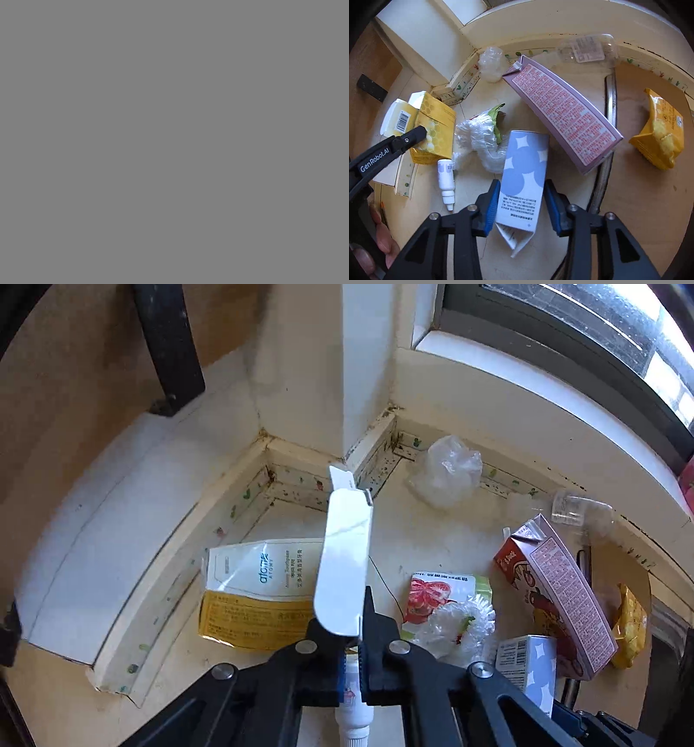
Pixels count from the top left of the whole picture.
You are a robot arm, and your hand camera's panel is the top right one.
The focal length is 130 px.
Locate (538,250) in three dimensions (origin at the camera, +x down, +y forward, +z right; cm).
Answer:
(10.7, 10.6, 1.7)

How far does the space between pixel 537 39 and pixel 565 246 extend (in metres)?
0.28

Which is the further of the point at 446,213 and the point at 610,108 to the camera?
the point at 446,213

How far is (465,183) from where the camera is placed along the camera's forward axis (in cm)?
16.3

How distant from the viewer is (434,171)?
196 millimetres

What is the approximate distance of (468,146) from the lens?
14.5 centimetres

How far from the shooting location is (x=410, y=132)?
10.5cm

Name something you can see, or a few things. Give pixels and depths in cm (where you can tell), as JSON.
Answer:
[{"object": "crumpled clear plastic wrapper", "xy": [478, 140]}, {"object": "yellow honeycomb-printed carton", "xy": [434, 129], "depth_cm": 15.2}, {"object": "small white dropper bottle", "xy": [446, 176], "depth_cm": 15.3}, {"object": "long pink drink carton", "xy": [564, 116], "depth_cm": 8.7}, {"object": "pale table", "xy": [568, 186], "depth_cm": 11.9}, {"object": "small blue-and-white cardboard box", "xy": [523, 163], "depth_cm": 10.7}]

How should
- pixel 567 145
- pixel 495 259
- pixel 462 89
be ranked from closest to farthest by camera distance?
pixel 567 145, pixel 495 259, pixel 462 89

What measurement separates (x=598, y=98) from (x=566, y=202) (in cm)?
12.7

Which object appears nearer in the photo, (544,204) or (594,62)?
(544,204)

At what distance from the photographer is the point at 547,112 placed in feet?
0.32

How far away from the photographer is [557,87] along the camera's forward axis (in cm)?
9.3

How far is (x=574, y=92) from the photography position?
85 mm

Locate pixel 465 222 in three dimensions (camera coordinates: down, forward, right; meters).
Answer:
(0.044, 0.064, -0.033)

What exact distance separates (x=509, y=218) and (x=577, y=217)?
54 millimetres

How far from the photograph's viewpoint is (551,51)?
0.570 feet

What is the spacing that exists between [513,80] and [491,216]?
0.413 ft
